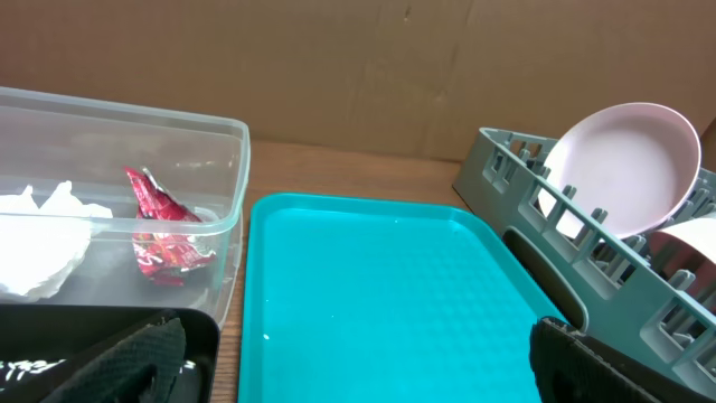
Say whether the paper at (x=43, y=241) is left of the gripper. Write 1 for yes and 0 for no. 1
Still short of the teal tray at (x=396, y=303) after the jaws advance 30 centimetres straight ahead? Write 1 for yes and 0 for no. 0
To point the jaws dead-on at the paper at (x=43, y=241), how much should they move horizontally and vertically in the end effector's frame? left: 18.5 centimetres; down: 4.1 centimetres
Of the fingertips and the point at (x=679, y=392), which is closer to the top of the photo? the fingertips
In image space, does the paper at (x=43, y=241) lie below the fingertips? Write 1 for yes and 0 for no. 0
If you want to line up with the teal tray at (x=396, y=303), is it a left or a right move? right
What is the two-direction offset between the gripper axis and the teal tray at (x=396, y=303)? right: 3.5 centimetres; down: 16.4 centimetres
